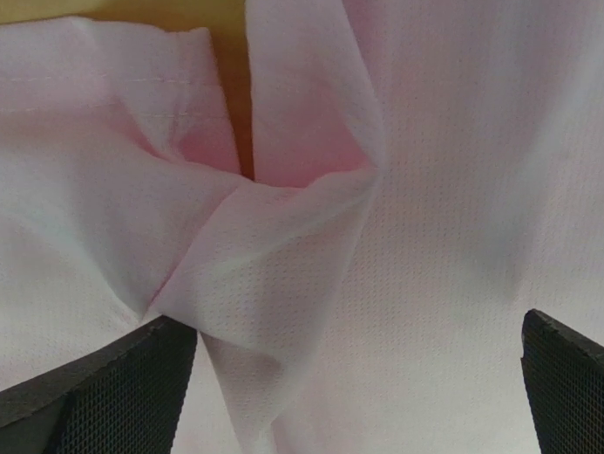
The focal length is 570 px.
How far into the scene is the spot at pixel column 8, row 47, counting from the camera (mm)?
128 mm
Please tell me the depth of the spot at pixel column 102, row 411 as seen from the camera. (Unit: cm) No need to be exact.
10 cm
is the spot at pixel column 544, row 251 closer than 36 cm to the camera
yes
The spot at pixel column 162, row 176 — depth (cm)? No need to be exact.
14 cm
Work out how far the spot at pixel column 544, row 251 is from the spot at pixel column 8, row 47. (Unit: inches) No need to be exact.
5 in
